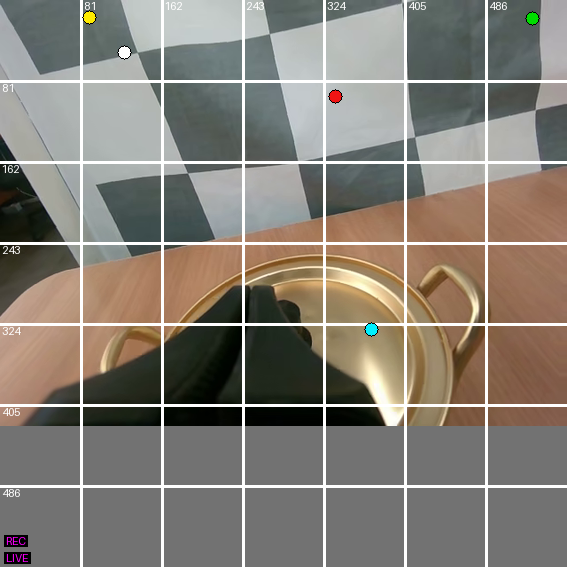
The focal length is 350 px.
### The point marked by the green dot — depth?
39.8 cm.

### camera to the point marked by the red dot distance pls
42.9 cm.

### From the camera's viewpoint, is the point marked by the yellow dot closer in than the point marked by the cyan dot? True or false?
False.

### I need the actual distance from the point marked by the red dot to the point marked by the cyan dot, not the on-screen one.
30.7 cm.

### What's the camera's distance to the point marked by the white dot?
40.7 cm.

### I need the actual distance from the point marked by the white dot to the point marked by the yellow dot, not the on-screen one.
5.1 cm.

